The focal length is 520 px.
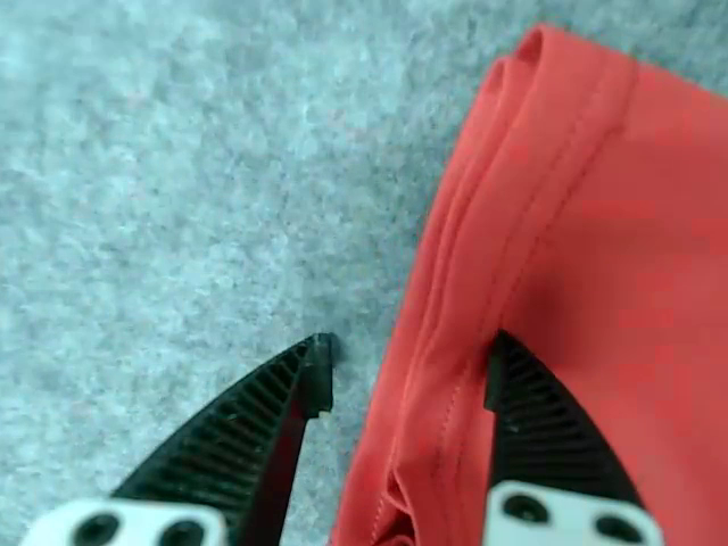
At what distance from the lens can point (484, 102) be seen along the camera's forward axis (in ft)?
0.325

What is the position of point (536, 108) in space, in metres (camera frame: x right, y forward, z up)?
(0.035, 0.097, 0.030)

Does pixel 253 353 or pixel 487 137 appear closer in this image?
pixel 487 137

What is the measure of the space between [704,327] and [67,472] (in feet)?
0.523

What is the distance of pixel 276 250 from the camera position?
0.111m

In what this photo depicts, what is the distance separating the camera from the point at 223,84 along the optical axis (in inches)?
3.84

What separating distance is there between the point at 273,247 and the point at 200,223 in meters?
0.016

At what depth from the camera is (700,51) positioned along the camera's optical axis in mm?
98

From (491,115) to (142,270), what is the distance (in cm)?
7.9

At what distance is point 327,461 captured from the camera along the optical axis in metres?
0.133

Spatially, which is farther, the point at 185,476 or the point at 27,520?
the point at 27,520

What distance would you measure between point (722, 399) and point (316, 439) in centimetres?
9.8

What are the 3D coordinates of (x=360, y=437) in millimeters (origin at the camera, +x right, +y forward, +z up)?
(2, 130, -43)

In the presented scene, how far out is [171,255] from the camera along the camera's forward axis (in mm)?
111

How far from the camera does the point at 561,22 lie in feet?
0.314

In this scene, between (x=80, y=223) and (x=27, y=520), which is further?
(x=27, y=520)

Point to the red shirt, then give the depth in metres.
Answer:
(569, 262), 0.111 metres

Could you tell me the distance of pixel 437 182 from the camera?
4.18 inches
